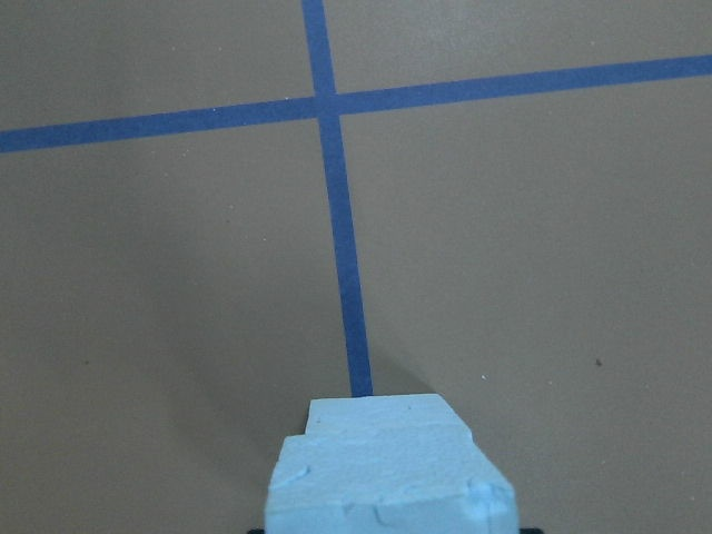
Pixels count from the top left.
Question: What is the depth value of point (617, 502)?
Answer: approx. 243 mm

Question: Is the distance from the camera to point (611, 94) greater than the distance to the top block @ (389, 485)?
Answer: yes

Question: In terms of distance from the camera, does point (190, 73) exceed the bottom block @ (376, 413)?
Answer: yes

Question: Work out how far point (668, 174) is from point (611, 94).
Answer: approx. 47 mm

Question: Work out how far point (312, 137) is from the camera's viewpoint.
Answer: approx. 239 mm

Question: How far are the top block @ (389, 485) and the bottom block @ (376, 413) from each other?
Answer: approx. 71 mm

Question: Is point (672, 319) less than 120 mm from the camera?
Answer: no

